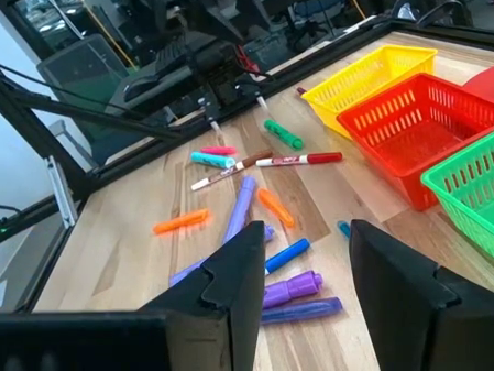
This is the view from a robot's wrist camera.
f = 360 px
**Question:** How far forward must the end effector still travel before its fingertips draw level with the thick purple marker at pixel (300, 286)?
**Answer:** Around 14.6 cm

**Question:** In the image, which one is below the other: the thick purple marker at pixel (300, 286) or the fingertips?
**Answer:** The thick purple marker at pixel (300, 286)

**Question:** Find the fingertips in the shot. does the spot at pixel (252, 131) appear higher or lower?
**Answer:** Higher

